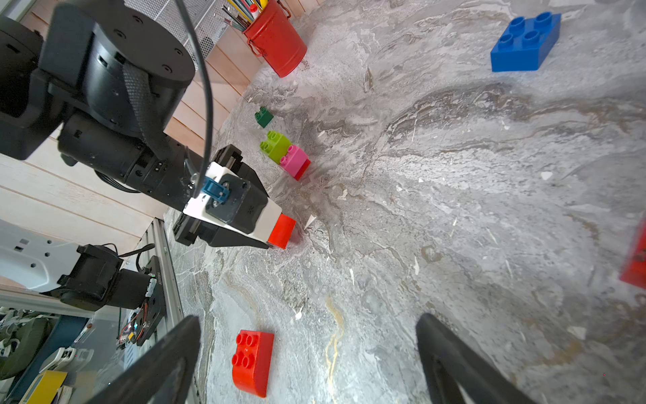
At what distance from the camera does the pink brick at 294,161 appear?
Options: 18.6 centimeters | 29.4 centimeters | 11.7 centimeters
29.4 centimeters
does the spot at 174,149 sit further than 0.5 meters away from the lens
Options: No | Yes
No
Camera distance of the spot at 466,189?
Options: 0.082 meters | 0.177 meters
0.177 meters
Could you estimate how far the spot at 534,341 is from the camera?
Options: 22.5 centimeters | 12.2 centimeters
12.2 centimeters
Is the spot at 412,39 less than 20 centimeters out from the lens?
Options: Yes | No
No
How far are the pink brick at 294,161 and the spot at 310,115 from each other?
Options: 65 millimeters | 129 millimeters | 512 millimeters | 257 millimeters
129 millimeters
